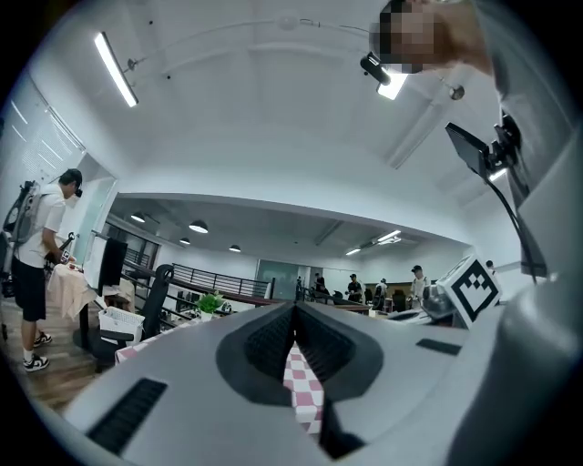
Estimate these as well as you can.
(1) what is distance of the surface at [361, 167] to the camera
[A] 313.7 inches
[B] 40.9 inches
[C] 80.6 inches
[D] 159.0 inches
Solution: [C] 80.6 inches
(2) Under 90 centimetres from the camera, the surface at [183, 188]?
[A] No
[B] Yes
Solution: [A] No
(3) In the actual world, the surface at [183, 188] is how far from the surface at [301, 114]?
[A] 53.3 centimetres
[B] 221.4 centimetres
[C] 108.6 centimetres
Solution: [B] 221.4 centimetres
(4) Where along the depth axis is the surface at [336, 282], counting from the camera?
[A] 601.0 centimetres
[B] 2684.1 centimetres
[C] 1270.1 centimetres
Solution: [A] 601.0 centimetres
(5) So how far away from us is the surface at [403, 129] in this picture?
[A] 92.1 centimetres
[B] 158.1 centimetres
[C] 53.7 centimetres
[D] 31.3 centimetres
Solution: [B] 158.1 centimetres
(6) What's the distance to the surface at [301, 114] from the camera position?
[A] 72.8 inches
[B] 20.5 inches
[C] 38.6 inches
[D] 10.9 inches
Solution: [A] 72.8 inches
